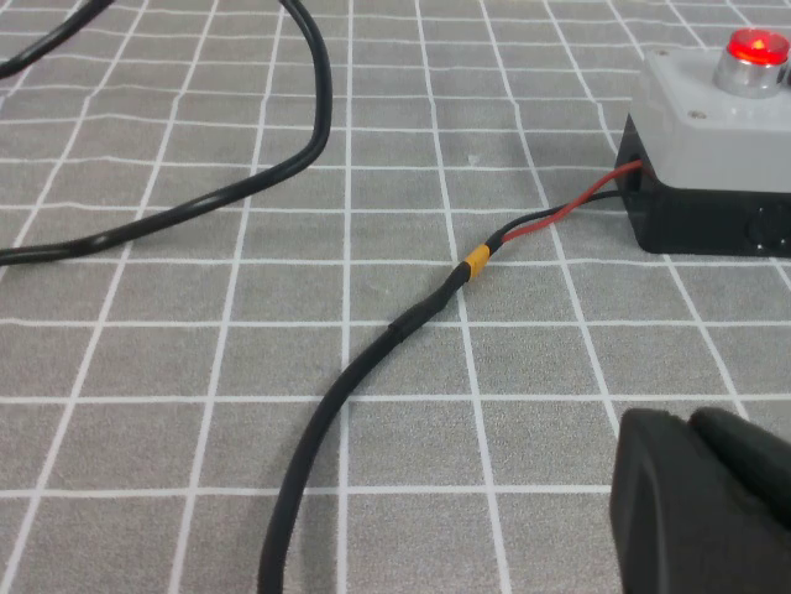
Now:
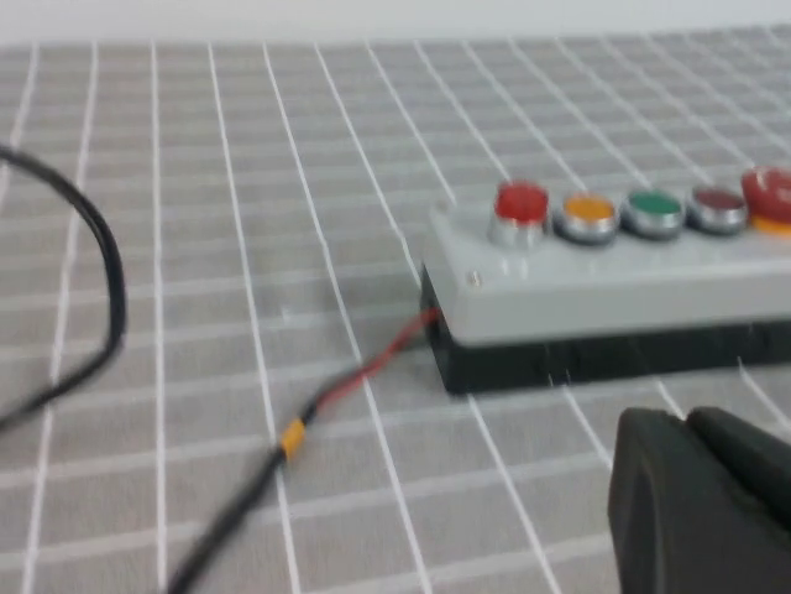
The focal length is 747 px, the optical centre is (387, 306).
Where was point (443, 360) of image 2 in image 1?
[639, 216]
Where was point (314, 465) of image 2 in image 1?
[496, 291]
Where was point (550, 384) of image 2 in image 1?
[757, 254]
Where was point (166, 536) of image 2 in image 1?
[350, 327]
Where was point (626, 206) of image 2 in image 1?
out of view
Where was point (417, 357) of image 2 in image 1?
[608, 214]
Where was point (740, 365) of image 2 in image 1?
out of view
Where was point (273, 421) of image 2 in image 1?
[456, 250]
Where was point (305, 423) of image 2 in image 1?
[490, 251]
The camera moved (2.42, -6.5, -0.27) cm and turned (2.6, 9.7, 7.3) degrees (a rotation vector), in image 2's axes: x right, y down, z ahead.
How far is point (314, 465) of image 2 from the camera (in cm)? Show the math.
Match in image 1: (496, 291)
Lens distortion: small
With the camera's turn undone = (496, 291) rotated by (-2.6, -9.7, -7.3) degrees = (368, 319)
Shift in y = 319 - 465 = -146 px
Pixels from centre = 319 - 306 = 13 px
Depth = (focal length × move down - pixels from centre × move ahead) / shift = (747 × (-6.5) - 13 × (-0.27)) / (-146) = (-4855.5 - (-3.51)) / (-146) = -4851.99 / (-146) = 33.2 cm
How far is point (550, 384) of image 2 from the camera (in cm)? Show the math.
Match in image 1: (757, 254)
Lens distortion: small
With the camera's turn undone = (757, 254) rotated by (-2.6, -9.7, -7.3) degrees = (603, 254)
Shift in y = 254 - 384 = -130 px
Pixels from centre = 254 - 306 = -52 px
Depth = (focal length × move down - pixels from centre × move ahead) / shift = (747 × (-6.5) - (-52) × (-0.27)) / (-130) = (-4855.5 - 14.04) / (-130) = -4869.54 / (-130) = 37.5 cm
